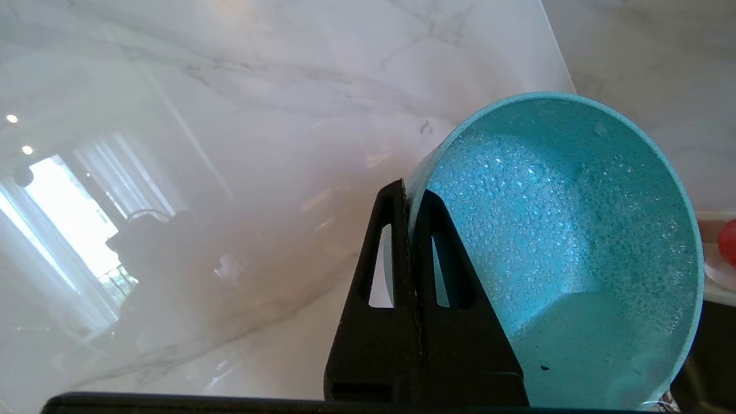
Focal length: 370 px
### What's the camera's distance to the point at (x=85, y=121) (centimeters)?
20.6 centimeters

### What's the depth of the point at (x=690, y=392) in this frame (centimeters)?
57.3 centimeters

### Along the viewing direction, how far away is the point at (x=299, y=252) (centimeters)?
25.4 centimeters

### Which one's further back, the point at (x=697, y=190) or the point at (x=176, y=263)?
the point at (x=697, y=190)

### Depth of the point at (x=169, y=238) from the viewer (centimeters)?
22.3 centimeters

### If you measured straight from the point at (x=690, y=392) to the point at (x=102, y=207) with a ruler, what would you get (centimeters)?
79.3 centimeters

### The point at (x=102, y=207) is how far from the camera (centimeters)?
20.9 centimeters

